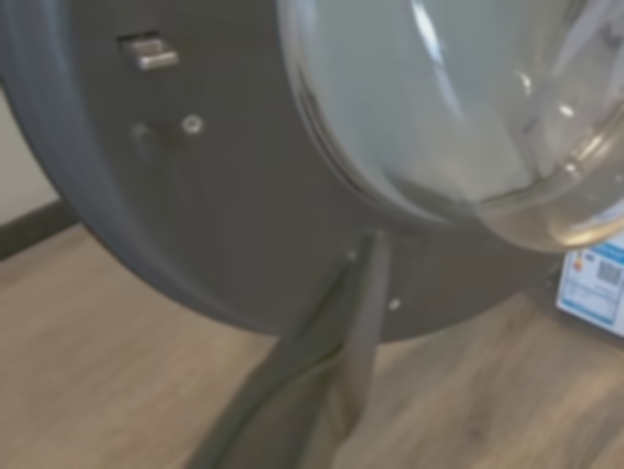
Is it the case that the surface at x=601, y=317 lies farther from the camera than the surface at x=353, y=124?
yes
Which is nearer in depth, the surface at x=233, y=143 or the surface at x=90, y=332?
surface at x=233, y=143
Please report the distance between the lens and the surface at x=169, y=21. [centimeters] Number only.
23.4
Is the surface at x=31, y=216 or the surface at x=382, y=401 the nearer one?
surface at x=382, y=401
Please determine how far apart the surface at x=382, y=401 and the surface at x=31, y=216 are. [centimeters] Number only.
57.0
